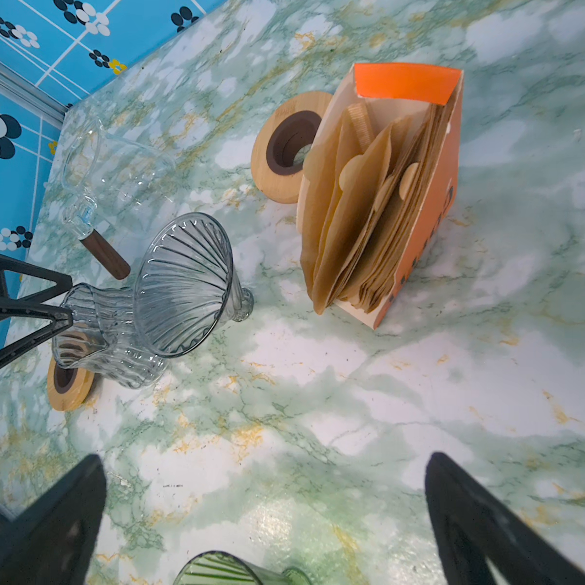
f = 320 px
(1) Compared to the paper filters at column 352, row 228, is the grey dripper at column 185, row 283 more to the left or to the right in this photo?
[A] right
[B] left
Solution: B
(2) What depth direction, closer to the camera or farther from it, takes the grey dripper at column 185, row 283 to the paper filters at column 352, row 228?
[A] farther
[B] closer
Solution: B
(3) Based on this camera view, which vertical direction (down or up) increases the gripper's clearance from the paper filters at column 352, row 228?
[A] up
[B] down
Solution: B
